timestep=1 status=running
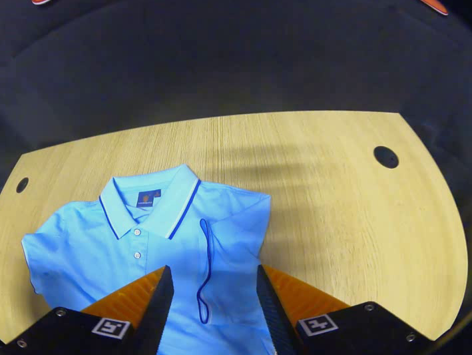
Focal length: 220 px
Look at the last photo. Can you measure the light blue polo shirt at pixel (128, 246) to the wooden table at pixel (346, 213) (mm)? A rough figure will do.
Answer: 290 millimeters.
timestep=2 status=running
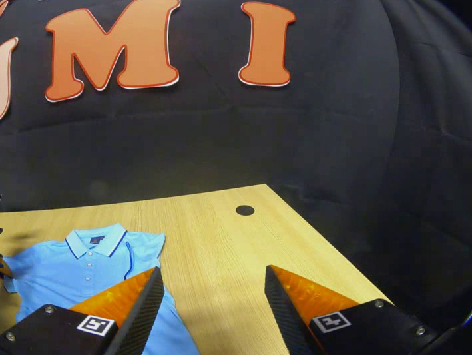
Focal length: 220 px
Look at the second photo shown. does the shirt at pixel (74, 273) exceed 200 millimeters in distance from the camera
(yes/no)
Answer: Yes.
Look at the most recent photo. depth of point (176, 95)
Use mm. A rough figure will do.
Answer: 459 millimeters.
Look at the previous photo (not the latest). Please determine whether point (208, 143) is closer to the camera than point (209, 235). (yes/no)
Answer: No.
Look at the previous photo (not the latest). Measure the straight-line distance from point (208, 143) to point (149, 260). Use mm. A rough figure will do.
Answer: 221 millimeters.
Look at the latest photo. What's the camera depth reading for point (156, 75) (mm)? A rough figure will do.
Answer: 413 millimeters.
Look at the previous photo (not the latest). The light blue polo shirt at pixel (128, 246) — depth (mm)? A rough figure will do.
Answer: 245 millimeters.
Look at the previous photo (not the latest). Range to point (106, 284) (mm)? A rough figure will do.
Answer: 208 millimeters.
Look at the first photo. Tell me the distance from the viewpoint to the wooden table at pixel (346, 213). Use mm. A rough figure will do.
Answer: 251 millimeters.
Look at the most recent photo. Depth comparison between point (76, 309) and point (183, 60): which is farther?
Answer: Point (183, 60).
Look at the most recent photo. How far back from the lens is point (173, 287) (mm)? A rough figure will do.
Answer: 316 millimeters.
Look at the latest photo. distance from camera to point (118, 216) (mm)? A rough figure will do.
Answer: 507 millimeters.
